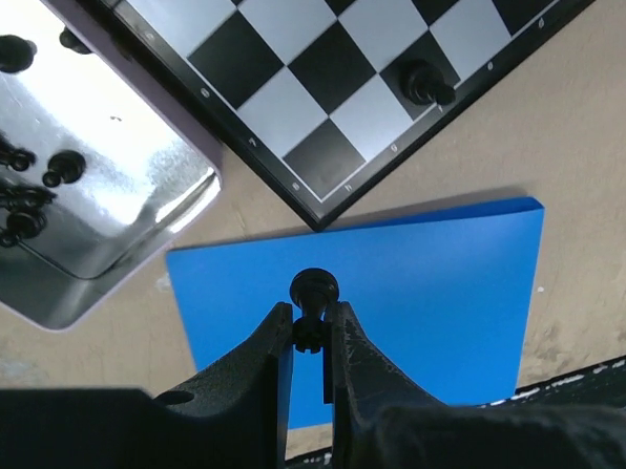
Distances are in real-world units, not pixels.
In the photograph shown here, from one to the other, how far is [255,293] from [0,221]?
0.134 m

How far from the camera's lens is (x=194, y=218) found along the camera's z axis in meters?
0.203

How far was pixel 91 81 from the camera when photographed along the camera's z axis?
0.214 meters

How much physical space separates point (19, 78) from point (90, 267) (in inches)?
3.93

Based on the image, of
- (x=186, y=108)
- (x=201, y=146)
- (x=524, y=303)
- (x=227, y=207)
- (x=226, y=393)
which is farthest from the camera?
(x=524, y=303)

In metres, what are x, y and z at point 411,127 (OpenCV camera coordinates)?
(0.051, -0.056, 0.232)

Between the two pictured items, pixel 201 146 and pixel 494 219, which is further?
pixel 494 219

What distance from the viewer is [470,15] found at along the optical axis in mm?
211

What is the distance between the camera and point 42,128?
0.221 meters

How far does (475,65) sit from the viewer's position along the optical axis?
222 millimetres

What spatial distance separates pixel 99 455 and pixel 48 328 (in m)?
0.213

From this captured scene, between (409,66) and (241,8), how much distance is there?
82 mm

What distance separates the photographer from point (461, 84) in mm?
225

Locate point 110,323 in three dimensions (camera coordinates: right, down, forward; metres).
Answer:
(-0.120, 0.053, 0.276)

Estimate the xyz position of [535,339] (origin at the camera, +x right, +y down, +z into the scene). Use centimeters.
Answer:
(17.3, 8.1, 33.9)

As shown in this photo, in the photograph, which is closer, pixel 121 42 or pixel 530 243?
pixel 121 42

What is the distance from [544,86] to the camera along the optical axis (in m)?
0.250

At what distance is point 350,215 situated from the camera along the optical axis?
0.877ft

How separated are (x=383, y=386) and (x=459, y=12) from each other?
0.195 m

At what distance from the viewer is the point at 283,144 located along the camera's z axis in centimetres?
22.7

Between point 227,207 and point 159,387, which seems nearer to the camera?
point 227,207

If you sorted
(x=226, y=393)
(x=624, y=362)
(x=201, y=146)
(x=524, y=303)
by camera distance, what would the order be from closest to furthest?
(x=226, y=393), (x=201, y=146), (x=524, y=303), (x=624, y=362)

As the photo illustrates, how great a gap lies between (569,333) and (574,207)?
4.46 inches
